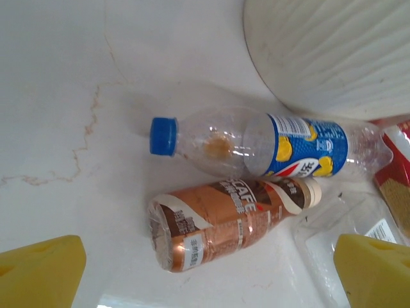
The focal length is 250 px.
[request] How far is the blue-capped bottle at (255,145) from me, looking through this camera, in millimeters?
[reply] 205 mm
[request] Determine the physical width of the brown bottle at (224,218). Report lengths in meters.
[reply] 0.053 m
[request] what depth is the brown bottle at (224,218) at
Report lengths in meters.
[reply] 0.180 m
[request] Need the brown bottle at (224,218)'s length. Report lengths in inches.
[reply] 6.4 in
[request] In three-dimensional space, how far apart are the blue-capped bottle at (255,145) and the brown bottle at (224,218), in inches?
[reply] 2.6 in
